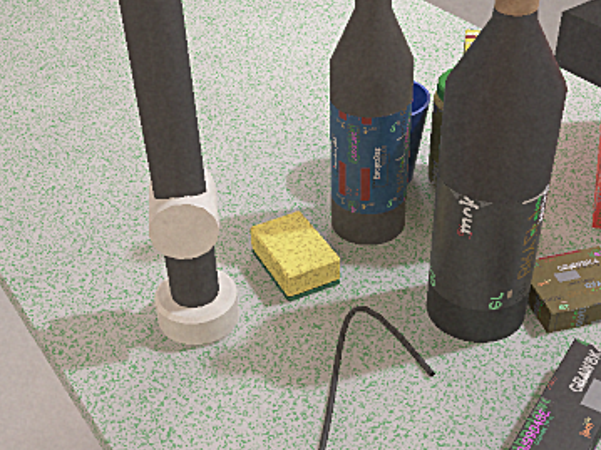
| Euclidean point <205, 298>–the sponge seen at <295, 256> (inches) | 4.1 |
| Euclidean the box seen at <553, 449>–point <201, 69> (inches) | 28.8 |
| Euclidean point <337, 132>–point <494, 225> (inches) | 7.7 |
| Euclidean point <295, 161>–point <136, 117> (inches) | 9.0 |
